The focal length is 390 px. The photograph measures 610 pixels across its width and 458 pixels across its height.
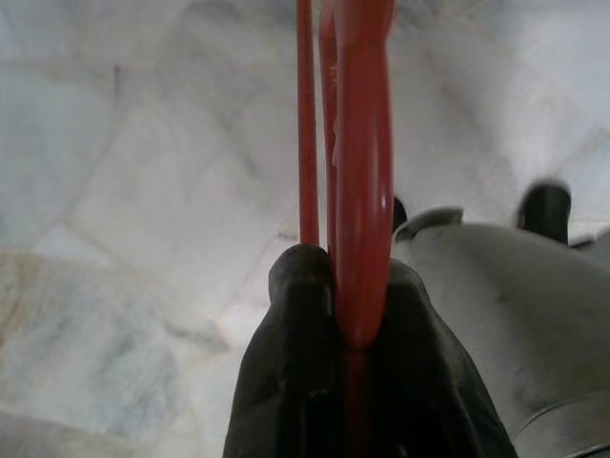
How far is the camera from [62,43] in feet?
2.092

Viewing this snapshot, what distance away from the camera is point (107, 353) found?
28.17 inches

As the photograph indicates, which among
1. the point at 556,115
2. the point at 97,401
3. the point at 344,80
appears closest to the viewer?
the point at 344,80

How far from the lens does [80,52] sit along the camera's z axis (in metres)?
0.637

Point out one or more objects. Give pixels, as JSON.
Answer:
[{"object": "red hanger", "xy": [362, 172]}]

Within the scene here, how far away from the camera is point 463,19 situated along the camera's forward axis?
58.4cm

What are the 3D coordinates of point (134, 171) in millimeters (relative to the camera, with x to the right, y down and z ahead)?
(-294, -94, 658)

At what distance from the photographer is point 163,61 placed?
2.062ft

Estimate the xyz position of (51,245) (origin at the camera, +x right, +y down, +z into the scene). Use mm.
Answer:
(-457, 33, 690)

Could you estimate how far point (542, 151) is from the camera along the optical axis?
604 millimetres

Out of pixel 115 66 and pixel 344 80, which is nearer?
pixel 344 80

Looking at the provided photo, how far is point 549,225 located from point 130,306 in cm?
71.4

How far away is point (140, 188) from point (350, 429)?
0.674 m

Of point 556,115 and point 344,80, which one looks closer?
point 344,80

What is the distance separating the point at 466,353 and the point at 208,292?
25.98 inches

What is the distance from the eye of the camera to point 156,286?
2.259 ft

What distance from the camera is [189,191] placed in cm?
65.5

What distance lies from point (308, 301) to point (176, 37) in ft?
2.209
